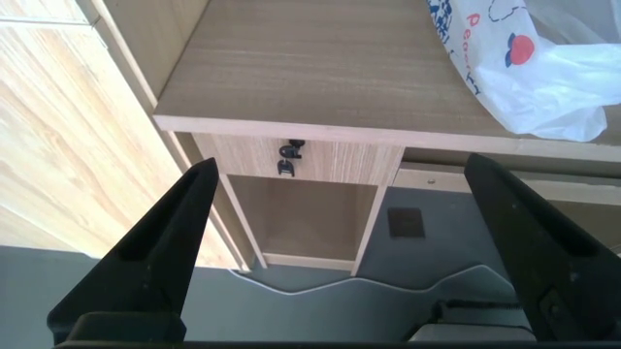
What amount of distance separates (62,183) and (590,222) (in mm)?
1091

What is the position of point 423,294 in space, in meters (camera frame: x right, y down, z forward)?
(0.345, 0.338, 0.973)

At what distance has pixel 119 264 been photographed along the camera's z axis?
0.268 ft

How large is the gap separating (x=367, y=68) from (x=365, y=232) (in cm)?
38.9

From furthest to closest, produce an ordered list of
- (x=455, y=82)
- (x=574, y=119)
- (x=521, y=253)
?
(x=455, y=82)
(x=574, y=119)
(x=521, y=253)

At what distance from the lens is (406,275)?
1004 mm

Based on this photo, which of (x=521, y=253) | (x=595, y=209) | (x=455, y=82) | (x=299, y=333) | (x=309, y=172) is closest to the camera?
(x=521, y=253)

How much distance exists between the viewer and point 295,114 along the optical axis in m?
0.401

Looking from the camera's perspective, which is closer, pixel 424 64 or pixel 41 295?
pixel 424 64

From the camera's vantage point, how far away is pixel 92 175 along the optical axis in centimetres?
56.1

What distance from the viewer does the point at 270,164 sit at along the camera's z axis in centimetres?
49.5

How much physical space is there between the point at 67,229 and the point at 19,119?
437 mm

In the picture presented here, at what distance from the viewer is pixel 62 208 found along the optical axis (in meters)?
0.691

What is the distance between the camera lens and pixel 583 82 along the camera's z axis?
0.307 meters

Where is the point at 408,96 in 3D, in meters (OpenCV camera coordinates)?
(0.129, -0.109, 0.419)

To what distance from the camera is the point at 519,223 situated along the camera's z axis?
0.316ft

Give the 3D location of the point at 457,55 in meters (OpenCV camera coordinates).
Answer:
(0.182, -0.153, 0.396)

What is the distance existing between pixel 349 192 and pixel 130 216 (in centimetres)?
61.7

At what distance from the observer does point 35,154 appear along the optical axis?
0.523m

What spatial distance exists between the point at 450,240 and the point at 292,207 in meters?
0.531

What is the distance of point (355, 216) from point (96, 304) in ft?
3.081

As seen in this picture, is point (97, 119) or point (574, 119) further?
point (97, 119)

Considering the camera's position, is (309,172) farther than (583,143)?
Yes
